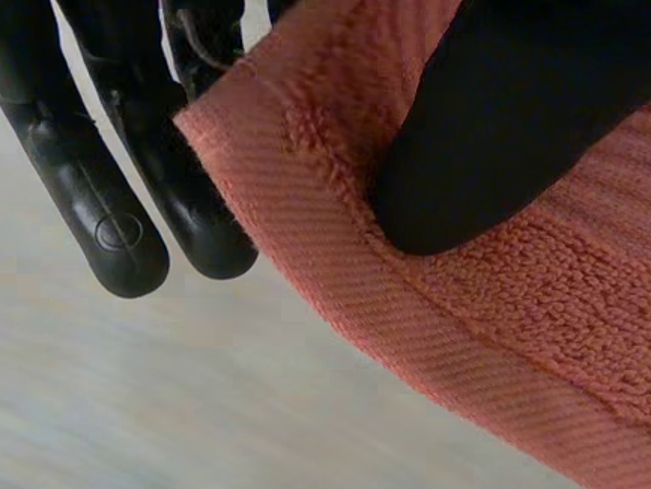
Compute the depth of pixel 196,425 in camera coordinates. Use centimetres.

~52.7 cm

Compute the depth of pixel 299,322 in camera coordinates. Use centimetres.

~53.1 cm

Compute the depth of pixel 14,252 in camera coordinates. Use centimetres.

~54.7 cm

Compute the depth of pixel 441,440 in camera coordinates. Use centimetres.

~51.8 cm

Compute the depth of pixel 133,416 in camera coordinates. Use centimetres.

~53.0 cm

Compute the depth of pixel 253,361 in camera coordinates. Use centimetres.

~53.0 cm

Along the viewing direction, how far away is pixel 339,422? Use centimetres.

~52.3 cm

